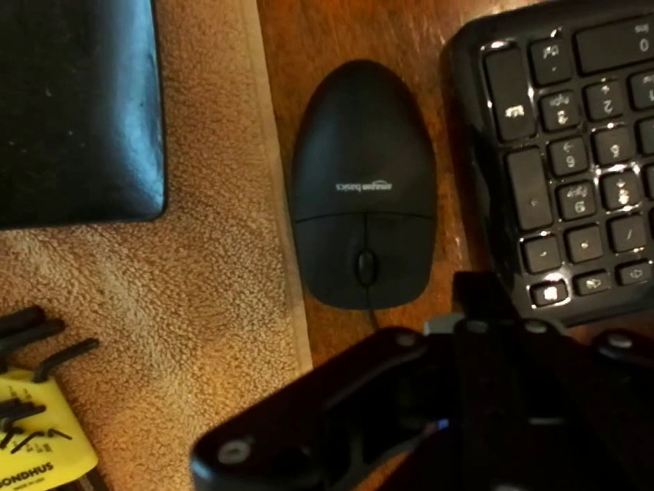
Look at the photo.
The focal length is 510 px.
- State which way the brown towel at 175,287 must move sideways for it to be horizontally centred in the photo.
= right
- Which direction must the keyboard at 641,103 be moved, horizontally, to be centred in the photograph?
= left
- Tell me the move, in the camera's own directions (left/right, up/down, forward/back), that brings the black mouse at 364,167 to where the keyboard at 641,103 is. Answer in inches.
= right: 4.5, then up: 1.1, then forward: 0.3
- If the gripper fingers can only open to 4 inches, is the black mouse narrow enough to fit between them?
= yep
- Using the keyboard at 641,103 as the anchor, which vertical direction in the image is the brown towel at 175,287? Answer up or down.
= down
